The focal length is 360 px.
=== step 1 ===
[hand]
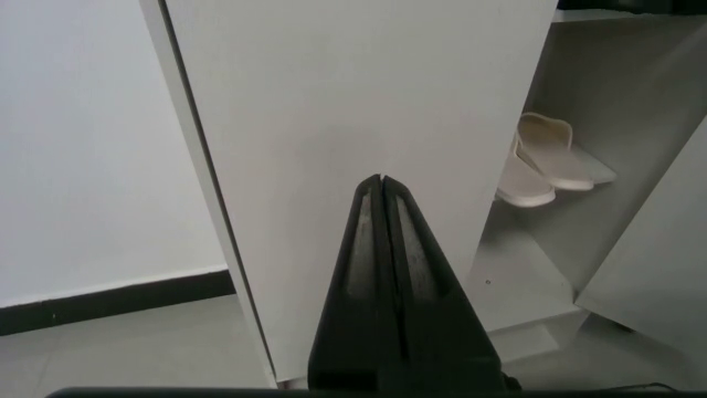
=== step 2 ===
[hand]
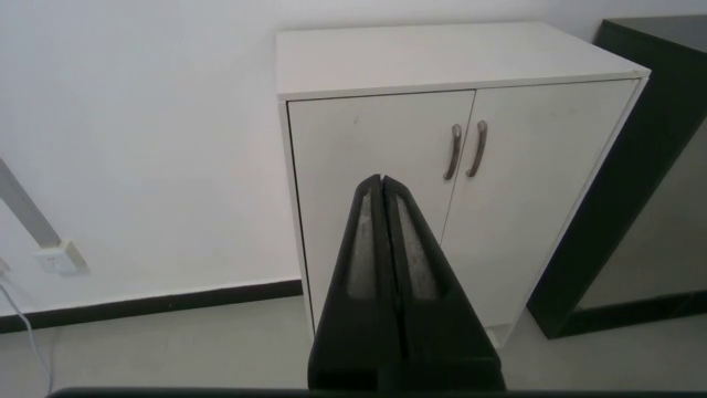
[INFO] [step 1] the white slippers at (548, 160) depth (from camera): 51.3 cm.
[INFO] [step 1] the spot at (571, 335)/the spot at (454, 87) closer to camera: The spot at (454, 87).
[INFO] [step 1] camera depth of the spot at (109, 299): 74.5 cm.
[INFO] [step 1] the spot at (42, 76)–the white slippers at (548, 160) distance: 74.2 cm.
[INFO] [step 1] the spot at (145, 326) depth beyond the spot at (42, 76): 24.2 cm.
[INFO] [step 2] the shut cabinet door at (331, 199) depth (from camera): 67.4 cm.
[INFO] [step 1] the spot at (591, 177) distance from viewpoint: 50.4 cm.
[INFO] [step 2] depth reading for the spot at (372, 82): 54.4 cm.
